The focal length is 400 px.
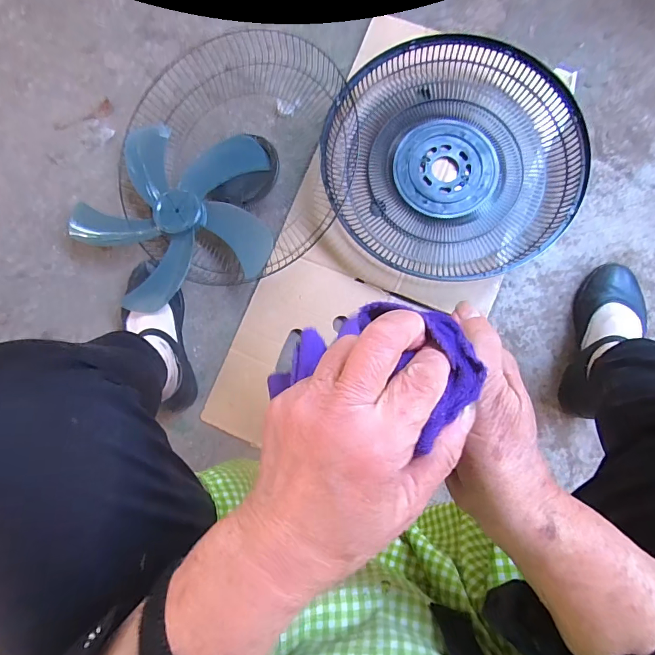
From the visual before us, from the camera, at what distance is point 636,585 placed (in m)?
0.183

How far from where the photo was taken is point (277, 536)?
173mm

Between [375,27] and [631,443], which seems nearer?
[631,443]

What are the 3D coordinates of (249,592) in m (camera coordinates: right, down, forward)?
(-0.034, 0.116, 0.173)

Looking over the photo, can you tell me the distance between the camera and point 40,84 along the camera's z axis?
72.0cm

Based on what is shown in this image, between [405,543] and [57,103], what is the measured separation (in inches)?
35.23

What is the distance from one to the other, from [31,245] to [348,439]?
0.771 m

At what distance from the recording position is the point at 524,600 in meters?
0.234

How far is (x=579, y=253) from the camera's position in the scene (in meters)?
0.658

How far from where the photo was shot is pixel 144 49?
728mm

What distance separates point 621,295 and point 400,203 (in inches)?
14.49

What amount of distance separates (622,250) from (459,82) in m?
0.395

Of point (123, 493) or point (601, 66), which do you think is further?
point (601, 66)

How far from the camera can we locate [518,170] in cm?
66.4

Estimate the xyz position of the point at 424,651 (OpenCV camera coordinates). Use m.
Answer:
(0.064, 0.215, 0.263)

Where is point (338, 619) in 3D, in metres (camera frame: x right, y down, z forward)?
(0.008, 0.216, 0.294)

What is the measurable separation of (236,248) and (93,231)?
0.776ft

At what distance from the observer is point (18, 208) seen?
27.07 inches

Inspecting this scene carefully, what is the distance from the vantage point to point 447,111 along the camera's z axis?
26.63 inches

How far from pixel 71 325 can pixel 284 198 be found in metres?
0.420

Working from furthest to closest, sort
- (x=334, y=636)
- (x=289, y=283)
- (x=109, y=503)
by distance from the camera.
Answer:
1. (x=289, y=283)
2. (x=334, y=636)
3. (x=109, y=503)

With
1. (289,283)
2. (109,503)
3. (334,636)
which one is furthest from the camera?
(289,283)

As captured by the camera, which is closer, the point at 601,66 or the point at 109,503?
the point at 109,503
